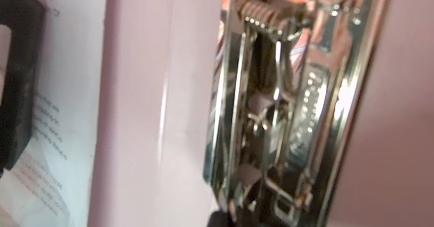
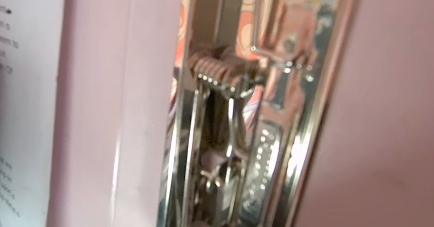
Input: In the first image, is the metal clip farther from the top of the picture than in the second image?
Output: No
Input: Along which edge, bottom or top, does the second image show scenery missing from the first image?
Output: Top
